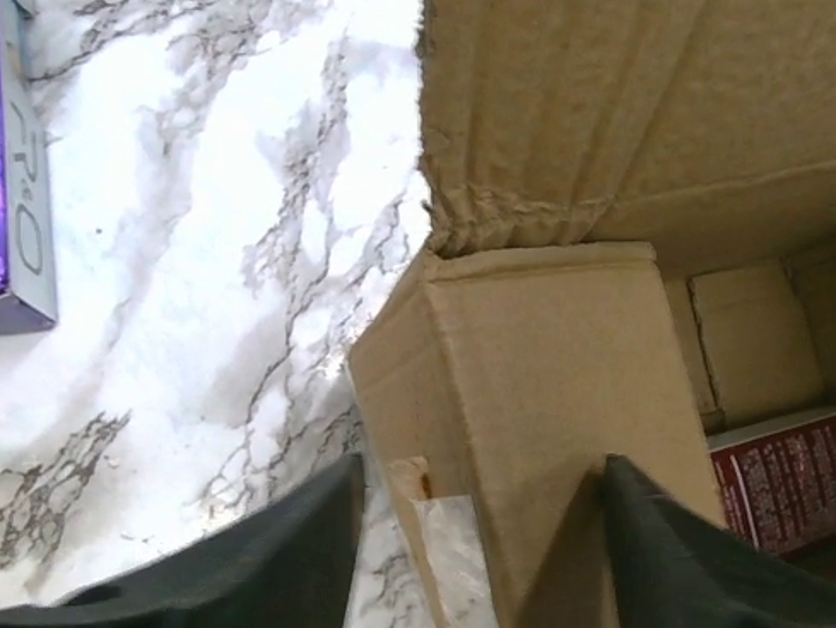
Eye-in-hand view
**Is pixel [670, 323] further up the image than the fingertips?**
Yes.

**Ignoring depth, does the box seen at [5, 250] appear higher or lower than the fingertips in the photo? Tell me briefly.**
In the photo, the box seen at [5, 250] appears higher than the fingertips.

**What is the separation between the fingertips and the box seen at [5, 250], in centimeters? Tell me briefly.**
From the fingertips, the distance to the box seen at [5, 250] comes to 19.1 cm.

